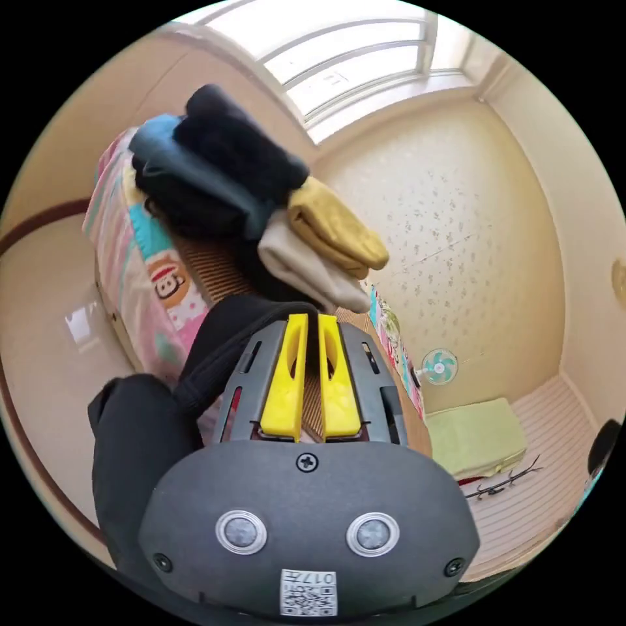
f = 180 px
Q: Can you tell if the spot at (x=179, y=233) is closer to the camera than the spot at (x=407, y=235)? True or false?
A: True
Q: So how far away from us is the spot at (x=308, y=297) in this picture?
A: 35.5 centimeters
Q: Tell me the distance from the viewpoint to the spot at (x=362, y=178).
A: 139.7 centimeters
